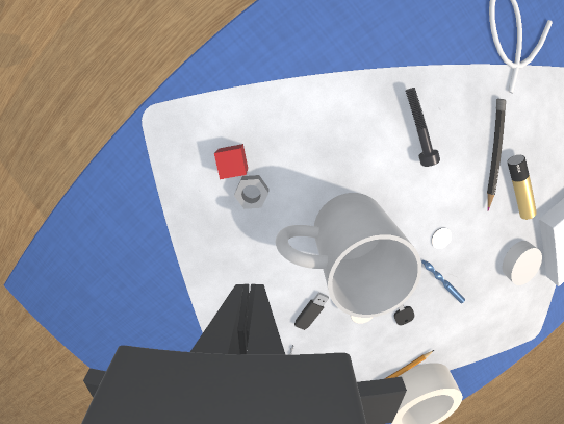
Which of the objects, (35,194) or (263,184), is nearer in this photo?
(263,184)

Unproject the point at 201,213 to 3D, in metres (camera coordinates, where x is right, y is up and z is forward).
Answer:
(-0.074, -0.001, 0.296)

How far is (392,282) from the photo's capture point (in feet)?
0.829

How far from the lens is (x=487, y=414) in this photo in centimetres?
180.0

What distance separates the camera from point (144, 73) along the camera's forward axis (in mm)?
969

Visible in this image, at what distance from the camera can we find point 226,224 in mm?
301

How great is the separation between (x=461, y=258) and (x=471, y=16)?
251mm

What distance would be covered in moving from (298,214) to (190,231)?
0.102 meters

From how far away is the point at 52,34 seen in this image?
0.886 m

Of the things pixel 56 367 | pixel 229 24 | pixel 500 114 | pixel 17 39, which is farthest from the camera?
pixel 56 367

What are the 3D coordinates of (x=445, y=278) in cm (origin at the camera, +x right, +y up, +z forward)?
(18.3, -7.6, 33.2)

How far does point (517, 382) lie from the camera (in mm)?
1684

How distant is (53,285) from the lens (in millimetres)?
327

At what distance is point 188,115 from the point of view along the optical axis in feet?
0.863

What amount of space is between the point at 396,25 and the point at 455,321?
0.340m

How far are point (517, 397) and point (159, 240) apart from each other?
2775 mm

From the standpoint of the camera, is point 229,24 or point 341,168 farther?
point 341,168
